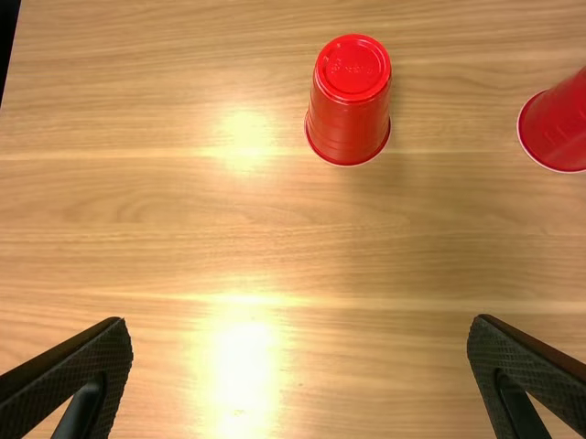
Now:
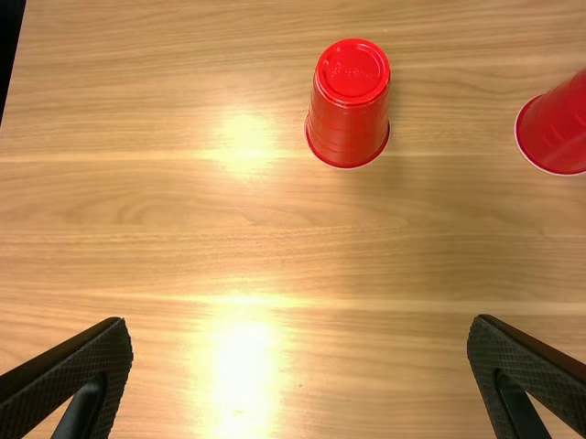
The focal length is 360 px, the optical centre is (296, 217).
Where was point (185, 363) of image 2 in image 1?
[185, 362]
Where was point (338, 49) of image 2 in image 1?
[338, 45]
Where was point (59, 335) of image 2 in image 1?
[58, 334]
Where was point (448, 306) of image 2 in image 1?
[449, 305]
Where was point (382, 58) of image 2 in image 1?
[383, 54]
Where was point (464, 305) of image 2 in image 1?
[466, 303]
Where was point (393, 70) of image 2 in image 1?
[394, 66]
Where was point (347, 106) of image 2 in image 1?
[347, 103]
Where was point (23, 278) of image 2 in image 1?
[21, 277]
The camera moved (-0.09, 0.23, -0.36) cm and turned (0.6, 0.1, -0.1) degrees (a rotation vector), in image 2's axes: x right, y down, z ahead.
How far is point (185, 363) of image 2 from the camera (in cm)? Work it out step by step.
In image 1: (185, 362)
Lens distortion: small
With the camera's turn undone = (185, 362) rotated by (-0.6, -0.1, 0.1) degrees = (184, 366)
Parallax in y = 366 − 363 = 3 px, too small to triangulate
Depth by eye ≈ 37.2 cm
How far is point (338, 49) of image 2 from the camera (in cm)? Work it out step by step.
In image 1: (338, 45)
Lens distortion: small
With the camera's turn undone = (338, 45) rotated by (-0.6, -0.1, 0.1) degrees = (337, 50)
Parallax in x = 337 − 338 = -1 px, too small to triangulate
Depth by eye ≈ 30.0 cm
